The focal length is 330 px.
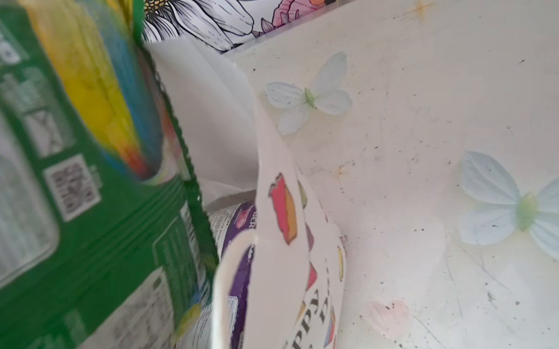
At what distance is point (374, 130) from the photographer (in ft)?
1.25

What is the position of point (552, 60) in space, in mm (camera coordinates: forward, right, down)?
(352, 241, -91)

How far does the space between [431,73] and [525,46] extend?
0.253 feet

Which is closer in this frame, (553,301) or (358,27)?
(553,301)

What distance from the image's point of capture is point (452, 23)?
0.40 m

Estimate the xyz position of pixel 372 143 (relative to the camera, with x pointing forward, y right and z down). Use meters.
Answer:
(0.375, 0.095, -0.027)

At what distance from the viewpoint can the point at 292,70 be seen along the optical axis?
1.497 ft

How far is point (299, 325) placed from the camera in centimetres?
14.7

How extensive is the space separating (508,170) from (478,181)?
0.93 inches

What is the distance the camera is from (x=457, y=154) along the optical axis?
34.1 centimetres

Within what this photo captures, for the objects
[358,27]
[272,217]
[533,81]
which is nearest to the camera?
[272,217]

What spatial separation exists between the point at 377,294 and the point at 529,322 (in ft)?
0.36

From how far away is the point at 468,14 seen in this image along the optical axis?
40.2cm

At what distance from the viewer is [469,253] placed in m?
0.30

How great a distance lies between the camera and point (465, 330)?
0.907 feet

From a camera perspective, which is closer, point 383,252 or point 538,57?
point 383,252
